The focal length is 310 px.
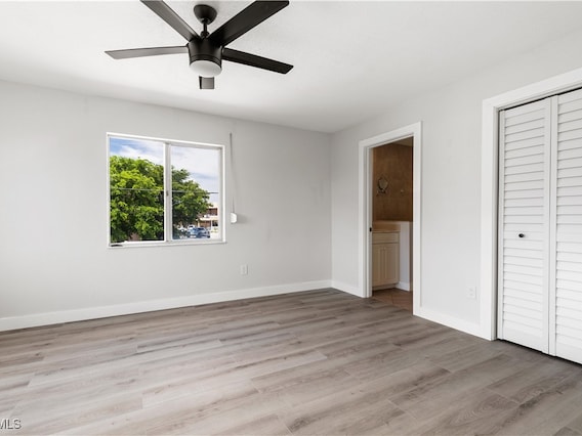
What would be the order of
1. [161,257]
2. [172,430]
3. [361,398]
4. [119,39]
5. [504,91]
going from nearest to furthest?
[172,430]
[361,398]
[119,39]
[504,91]
[161,257]

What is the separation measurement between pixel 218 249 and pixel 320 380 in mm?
2342

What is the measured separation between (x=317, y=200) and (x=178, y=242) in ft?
7.10

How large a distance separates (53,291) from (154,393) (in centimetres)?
204

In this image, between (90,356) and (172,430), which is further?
(90,356)

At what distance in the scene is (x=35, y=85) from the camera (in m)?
3.01

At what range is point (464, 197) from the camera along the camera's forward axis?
3052 mm

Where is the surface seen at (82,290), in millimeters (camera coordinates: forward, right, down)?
(3232, -2277, 787)

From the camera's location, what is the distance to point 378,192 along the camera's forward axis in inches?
216

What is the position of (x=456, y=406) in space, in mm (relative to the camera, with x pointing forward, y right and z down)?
(1846, 969, 1113)

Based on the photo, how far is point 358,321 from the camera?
130 inches

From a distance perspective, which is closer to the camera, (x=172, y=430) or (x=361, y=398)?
(x=172, y=430)

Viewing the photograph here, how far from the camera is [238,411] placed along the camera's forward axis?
5.76ft

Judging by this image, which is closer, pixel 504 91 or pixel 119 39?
pixel 119 39

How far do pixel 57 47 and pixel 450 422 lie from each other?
3728mm

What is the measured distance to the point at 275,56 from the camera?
2.59 meters

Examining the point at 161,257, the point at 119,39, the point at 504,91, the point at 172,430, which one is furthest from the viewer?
the point at 161,257

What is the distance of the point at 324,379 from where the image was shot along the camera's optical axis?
83.8 inches

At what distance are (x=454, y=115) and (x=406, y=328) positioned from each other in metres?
2.19

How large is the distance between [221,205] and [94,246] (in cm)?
156

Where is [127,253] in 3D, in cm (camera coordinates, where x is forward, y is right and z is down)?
(347, -190, 41)

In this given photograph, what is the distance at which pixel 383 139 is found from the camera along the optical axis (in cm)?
397

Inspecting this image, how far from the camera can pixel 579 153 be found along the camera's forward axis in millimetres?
2351
